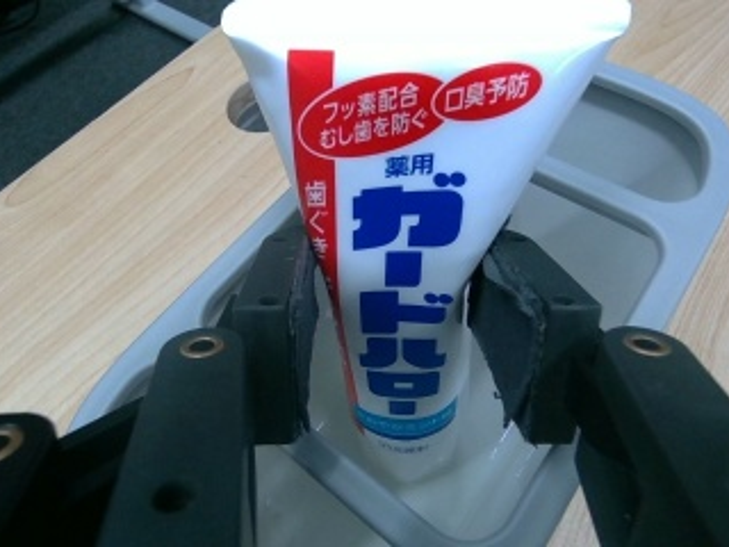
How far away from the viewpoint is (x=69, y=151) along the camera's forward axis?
0.294 metres

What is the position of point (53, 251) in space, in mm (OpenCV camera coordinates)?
(-163, -11, 256)

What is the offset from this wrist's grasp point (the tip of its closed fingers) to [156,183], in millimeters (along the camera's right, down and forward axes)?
(-125, -52, 162)

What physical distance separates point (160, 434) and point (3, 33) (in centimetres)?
195.8

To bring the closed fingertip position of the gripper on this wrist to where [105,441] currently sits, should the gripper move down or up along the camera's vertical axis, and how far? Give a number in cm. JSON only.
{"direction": "down", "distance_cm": 2.1}

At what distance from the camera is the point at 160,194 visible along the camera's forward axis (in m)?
0.269

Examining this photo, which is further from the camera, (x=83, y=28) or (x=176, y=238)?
(x=83, y=28)

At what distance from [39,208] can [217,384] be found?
0.267m

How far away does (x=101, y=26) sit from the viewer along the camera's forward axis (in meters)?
1.466

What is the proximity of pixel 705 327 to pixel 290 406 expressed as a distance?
195mm

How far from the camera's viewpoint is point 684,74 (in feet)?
0.909

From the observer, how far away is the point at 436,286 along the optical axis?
0.094m

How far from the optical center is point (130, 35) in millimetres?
1424

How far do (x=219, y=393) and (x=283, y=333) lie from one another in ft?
0.052

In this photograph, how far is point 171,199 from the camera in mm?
267

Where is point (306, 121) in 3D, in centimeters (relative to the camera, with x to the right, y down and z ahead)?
(-0.9, -2.3, 7.5)

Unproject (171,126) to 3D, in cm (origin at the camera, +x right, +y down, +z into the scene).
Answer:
(-11.6, -8.9, 29.6)

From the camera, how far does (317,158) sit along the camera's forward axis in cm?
7.9

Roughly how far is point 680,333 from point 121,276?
25.4cm

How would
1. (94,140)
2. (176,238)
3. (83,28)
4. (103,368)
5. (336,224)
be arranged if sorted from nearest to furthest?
(336,224) < (103,368) < (176,238) < (94,140) < (83,28)

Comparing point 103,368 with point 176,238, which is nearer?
point 103,368

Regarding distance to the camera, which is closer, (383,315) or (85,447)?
(85,447)

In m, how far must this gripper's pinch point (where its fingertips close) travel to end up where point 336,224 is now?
0.030

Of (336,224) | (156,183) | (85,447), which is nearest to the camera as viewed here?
(85,447)

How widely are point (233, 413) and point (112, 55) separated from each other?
1624 mm

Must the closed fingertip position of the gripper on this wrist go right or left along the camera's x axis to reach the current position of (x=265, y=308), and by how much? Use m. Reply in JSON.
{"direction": "left", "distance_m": 0.024}

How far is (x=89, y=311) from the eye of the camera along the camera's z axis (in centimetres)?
23.6
